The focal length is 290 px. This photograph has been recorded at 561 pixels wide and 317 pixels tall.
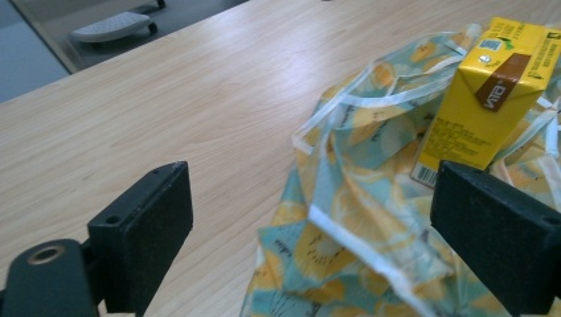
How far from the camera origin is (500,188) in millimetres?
74

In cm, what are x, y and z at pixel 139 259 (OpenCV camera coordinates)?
(-3.3, 2.3, 6.6)

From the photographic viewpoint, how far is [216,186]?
25.4 centimetres

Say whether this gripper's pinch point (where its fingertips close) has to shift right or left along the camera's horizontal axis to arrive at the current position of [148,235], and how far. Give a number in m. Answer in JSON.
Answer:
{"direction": "left", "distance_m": 0.042}

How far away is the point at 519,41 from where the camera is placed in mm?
165

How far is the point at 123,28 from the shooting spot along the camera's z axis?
1552mm

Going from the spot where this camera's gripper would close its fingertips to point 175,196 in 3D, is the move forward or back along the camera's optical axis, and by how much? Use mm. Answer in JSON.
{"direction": "back", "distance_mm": 28}

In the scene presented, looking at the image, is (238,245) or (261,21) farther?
(261,21)

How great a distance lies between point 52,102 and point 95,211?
8.09 inches

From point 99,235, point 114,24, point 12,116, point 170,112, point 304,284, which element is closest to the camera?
point 99,235

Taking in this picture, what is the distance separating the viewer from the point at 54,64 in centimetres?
110.5

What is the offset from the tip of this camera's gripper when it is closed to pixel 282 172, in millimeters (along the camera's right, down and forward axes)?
(-8, 5, 142)

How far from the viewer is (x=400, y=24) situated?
1.267 feet

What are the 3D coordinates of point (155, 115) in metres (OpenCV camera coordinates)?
(-0.141, -0.049, 0.323)

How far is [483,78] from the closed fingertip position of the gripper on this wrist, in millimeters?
118

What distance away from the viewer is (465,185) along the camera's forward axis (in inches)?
3.14

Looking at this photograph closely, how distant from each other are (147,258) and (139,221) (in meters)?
0.010

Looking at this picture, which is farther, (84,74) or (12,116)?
(84,74)

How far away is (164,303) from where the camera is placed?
0.198 m

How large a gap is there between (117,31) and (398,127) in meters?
1.785

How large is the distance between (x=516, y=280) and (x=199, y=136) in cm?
27.2

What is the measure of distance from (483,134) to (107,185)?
0.996ft

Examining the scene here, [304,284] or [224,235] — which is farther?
[224,235]

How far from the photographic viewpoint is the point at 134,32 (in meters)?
1.610

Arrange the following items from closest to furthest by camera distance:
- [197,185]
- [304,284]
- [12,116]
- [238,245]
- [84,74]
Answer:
[304,284]
[238,245]
[197,185]
[12,116]
[84,74]

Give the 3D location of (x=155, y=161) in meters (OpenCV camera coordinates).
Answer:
(-0.122, 0.003, 0.279)

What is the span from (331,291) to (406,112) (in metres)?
0.133
